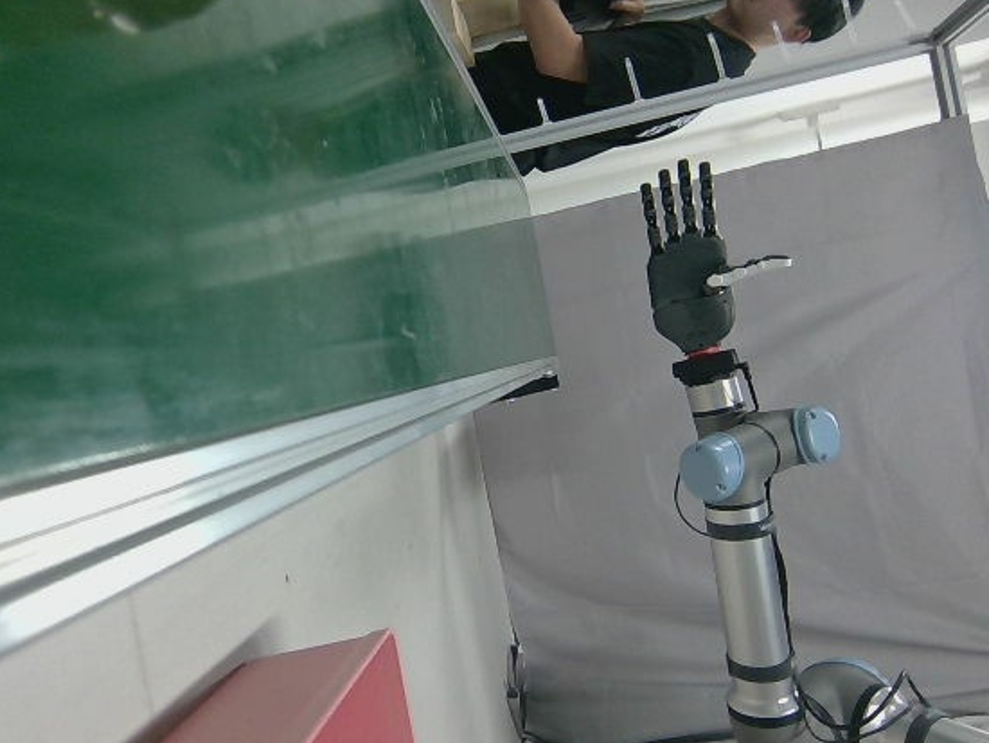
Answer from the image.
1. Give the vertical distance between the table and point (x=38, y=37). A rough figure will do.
Approx. 0 centimeters.
